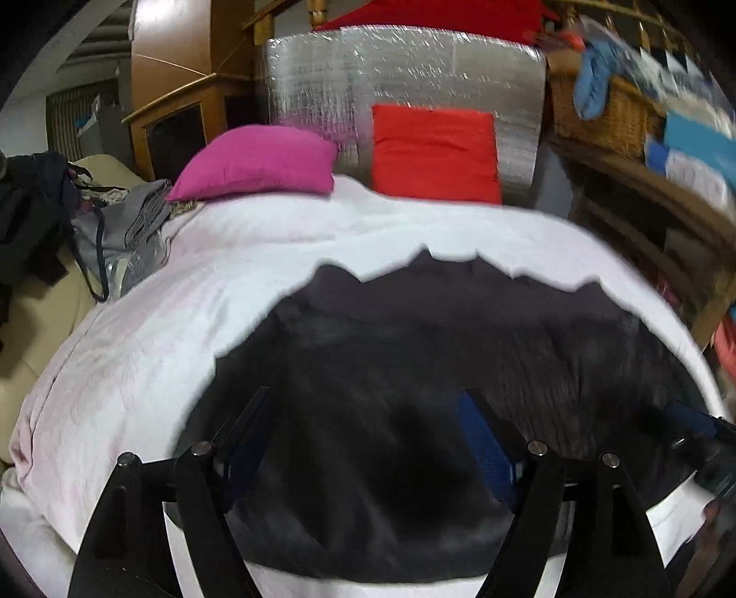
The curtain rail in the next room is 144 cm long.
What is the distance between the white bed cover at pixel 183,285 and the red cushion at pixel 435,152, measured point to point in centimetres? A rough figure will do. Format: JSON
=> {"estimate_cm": 75}
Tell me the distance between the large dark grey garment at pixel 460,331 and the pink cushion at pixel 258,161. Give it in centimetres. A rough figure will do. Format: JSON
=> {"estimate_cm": 55}
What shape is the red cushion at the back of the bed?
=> roughly square
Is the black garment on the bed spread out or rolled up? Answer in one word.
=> spread
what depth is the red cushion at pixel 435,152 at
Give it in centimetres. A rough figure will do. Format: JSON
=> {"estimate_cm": 73}
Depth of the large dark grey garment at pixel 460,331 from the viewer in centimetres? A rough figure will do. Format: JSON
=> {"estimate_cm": 25}
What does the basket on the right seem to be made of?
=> woven wicker
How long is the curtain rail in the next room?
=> 144 cm
